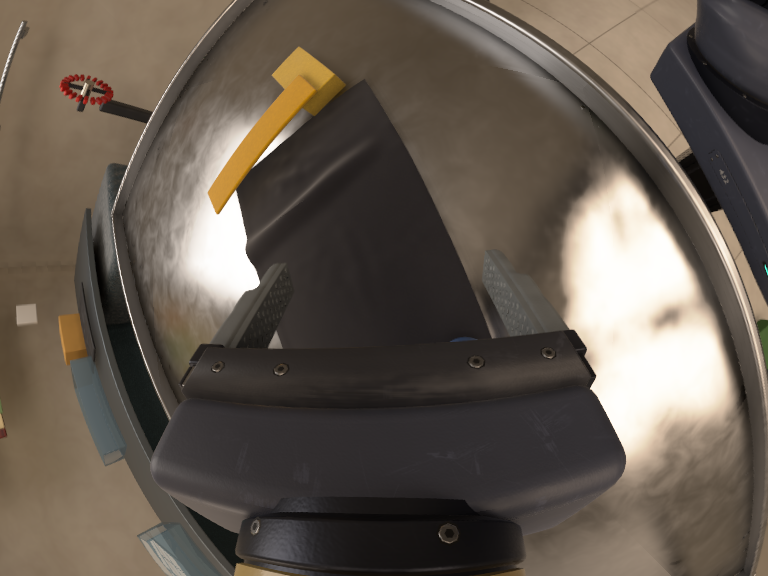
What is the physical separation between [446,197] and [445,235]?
0.149ft

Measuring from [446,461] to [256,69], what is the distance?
686 millimetres

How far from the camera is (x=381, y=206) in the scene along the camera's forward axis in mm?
357

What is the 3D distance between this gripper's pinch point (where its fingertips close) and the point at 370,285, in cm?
20.6

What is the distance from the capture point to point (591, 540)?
9.78 inches

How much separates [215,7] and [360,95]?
2.667m

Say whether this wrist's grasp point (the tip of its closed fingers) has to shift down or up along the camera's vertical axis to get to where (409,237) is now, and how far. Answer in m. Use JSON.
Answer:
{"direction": "up", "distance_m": 0.050}

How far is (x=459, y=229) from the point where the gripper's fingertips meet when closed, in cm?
18.8

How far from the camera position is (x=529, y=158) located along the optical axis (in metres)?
0.283

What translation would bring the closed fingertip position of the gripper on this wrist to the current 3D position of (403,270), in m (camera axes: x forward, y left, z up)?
(0.186, -0.022, 0.011)

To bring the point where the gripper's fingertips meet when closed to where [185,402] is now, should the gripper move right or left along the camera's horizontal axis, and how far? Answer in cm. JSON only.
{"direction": "left", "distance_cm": 5.3}

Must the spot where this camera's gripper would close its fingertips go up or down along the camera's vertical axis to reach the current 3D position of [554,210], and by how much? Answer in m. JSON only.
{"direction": "up", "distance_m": 0.075}

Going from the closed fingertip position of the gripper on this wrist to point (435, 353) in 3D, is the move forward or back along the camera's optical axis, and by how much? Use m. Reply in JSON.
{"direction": "back", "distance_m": 0.090}

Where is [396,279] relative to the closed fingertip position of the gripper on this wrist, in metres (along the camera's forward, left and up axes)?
(0.190, -0.014, 0.001)

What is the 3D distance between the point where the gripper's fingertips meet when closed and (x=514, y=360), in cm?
10.4

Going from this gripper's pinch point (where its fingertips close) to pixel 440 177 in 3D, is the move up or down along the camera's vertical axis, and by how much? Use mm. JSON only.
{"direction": "up", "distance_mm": 121}

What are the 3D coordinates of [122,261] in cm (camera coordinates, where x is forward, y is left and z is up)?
(68.4, 84.8, 8.6)

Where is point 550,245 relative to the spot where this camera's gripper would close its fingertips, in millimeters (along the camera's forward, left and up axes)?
(119, -180, 37)

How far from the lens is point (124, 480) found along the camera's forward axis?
62.53 inches

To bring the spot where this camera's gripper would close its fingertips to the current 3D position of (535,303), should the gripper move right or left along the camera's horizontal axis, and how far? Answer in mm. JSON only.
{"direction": "right", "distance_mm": 60}
